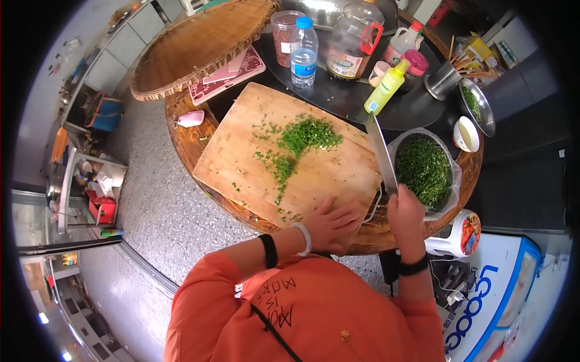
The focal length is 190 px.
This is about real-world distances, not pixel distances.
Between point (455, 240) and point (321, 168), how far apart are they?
3.464 feet

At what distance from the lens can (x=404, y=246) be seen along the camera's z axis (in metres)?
0.27

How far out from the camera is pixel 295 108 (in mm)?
438

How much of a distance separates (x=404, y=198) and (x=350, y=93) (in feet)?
1.23

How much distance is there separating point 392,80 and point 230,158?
41.9cm

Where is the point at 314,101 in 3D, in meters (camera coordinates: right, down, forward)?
(0.067, -0.308, 0.574)

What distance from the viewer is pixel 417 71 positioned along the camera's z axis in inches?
12.76

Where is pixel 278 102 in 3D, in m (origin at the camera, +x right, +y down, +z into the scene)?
(-0.043, -0.234, 0.444)

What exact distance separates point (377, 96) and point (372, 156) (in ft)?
0.51

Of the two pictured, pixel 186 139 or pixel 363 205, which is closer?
pixel 363 205

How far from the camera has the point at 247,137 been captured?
17.18 inches

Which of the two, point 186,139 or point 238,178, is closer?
point 238,178

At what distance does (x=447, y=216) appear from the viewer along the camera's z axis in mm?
459

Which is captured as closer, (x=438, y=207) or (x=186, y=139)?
(x=438, y=207)

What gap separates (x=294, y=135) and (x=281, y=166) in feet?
0.27

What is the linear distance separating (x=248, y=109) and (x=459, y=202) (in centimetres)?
75.7

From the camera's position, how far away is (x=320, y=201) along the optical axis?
429 millimetres

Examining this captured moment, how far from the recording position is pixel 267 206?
1.405 ft

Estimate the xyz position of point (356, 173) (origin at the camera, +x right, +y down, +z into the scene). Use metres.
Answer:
(0.149, -0.045, 0.433)

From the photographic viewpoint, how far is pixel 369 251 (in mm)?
454

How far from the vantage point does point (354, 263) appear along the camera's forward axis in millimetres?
1234
